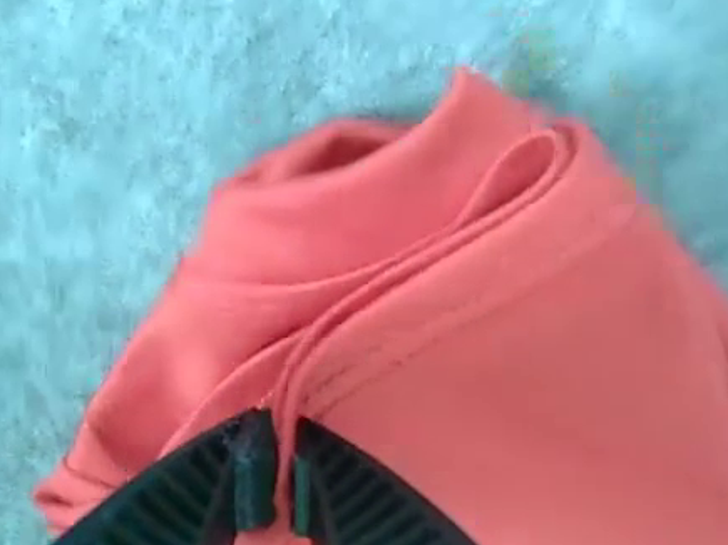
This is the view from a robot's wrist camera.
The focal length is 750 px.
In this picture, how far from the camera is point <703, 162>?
5.9 inches
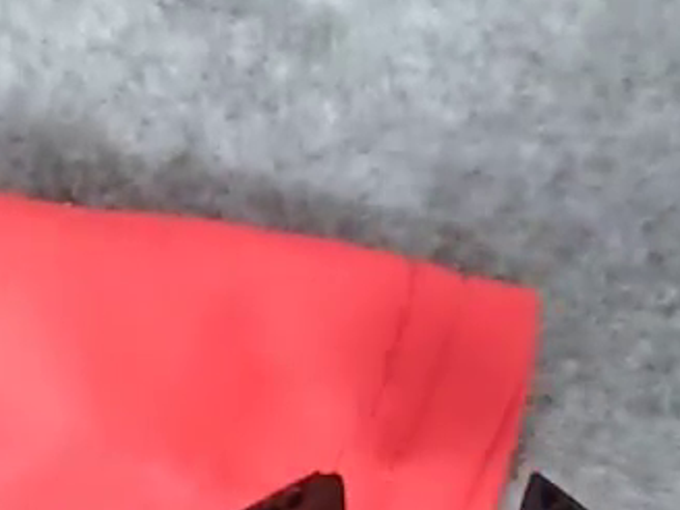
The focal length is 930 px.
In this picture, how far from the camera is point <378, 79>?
5.0 inches
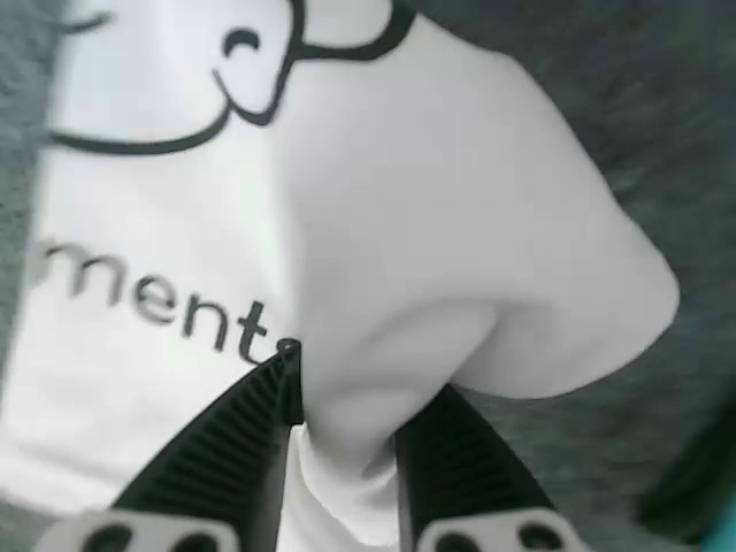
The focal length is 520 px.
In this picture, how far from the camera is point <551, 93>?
5.1 inches
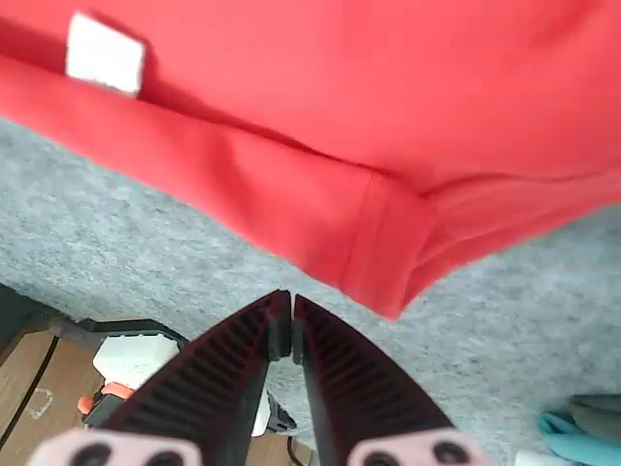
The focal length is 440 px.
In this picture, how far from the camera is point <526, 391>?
7.0 inches
